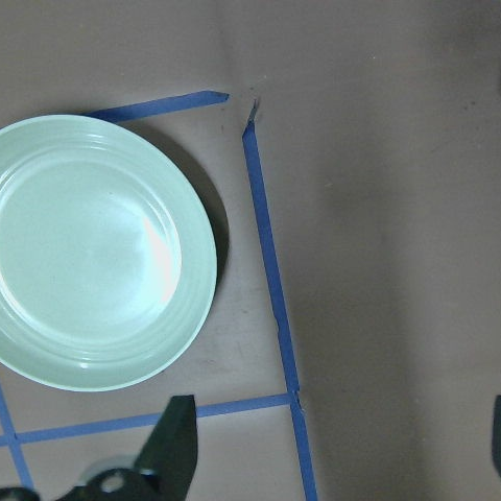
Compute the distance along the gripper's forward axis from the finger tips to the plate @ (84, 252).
Approx. 20.3 cm.

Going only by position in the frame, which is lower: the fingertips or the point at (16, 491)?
The point at (16, 491).

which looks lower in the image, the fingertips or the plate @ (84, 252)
The fingertips.

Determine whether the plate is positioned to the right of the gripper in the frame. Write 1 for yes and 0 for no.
0

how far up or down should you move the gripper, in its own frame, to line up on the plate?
Up 3.5 cm.

